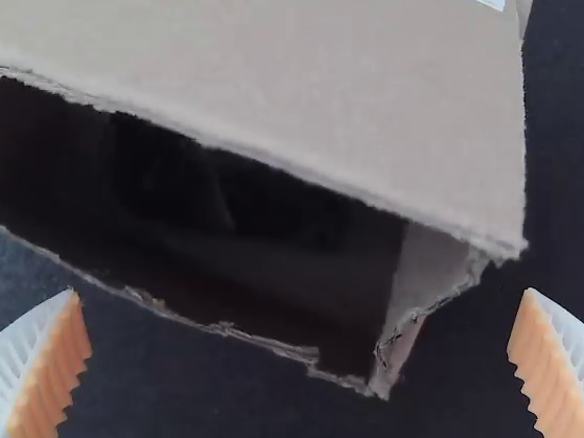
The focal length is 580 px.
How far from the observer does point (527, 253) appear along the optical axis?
0.233 metres

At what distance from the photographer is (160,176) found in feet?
0.780

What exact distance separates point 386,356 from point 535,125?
0.141 meters

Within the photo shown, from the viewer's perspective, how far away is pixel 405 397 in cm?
23.6

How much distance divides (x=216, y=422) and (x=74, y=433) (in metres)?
0.078

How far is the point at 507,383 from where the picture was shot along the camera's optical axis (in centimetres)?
23.1

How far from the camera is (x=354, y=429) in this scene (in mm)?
238

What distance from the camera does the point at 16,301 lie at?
10.21 inches

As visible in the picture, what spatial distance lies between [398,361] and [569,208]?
0.131 meters

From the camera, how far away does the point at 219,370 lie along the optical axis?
0.808 ft

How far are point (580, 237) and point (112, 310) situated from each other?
0.712 feet

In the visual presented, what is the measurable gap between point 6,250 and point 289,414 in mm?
162

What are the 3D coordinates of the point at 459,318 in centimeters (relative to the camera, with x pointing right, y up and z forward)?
(7.2, -4.3, 23.5)

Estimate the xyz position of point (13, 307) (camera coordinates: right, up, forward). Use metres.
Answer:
(-0.143, -0.045, 0.260)

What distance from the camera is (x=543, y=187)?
23.2 centimetres

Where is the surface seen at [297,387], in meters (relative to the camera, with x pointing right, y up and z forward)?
(0.002, -0.073, 0.242)

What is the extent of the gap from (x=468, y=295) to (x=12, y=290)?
220mm

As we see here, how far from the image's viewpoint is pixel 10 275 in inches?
10.24
